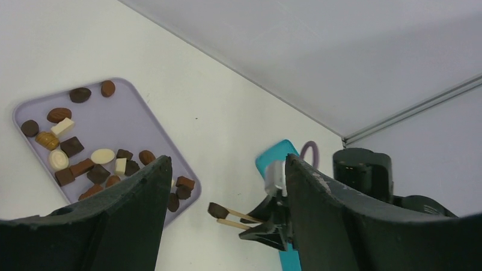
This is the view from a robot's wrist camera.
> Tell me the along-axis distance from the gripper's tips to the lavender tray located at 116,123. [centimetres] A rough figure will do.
25
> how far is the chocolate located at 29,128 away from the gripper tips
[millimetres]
401
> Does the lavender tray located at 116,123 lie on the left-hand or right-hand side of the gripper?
left
